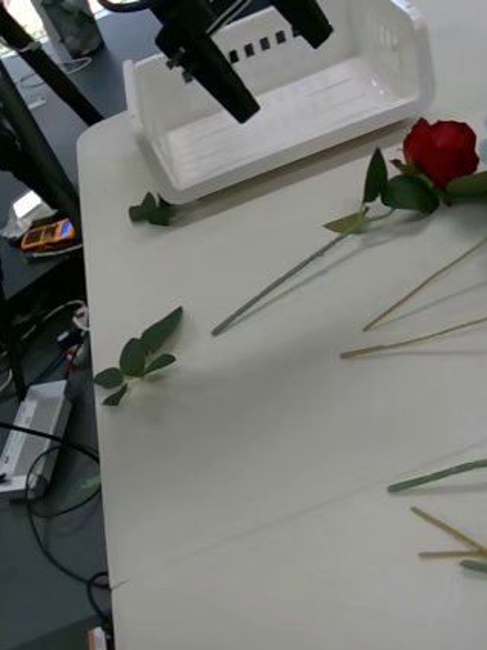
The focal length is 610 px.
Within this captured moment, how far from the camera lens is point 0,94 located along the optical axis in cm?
109.3

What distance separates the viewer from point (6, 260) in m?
2.111

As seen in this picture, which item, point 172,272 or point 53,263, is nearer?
point 172,272

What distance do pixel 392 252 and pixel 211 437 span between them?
268 millimetres

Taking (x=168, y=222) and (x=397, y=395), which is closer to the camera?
(x=397, y=395)

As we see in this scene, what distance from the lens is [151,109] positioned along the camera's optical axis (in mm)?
910

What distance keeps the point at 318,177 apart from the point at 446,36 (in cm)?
36.3

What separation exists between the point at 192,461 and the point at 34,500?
1.172 meters

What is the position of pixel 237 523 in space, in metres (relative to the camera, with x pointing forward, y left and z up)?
(0.459, 0.005, -0.154)

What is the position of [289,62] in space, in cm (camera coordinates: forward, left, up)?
(94.4, -7.0, 39.7)

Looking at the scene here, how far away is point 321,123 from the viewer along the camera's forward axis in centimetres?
84.0

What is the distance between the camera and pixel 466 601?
37.0cm

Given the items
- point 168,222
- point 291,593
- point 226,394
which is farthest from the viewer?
point 168,222

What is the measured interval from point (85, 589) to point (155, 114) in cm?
100.6

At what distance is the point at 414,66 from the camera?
0.751 m

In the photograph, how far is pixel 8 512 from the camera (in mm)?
1530

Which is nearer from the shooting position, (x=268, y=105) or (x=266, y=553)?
(x=266, y=553)

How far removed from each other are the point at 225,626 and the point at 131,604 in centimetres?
7.8

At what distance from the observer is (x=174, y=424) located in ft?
1.803

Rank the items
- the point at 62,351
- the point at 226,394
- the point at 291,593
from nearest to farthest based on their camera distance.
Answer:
the point at 291,593, the point at 226,394, the point at 62,351

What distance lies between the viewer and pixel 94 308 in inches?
28.25

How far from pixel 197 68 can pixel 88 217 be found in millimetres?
505

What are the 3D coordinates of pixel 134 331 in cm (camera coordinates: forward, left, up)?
(66.4, 11.9, -0.8)
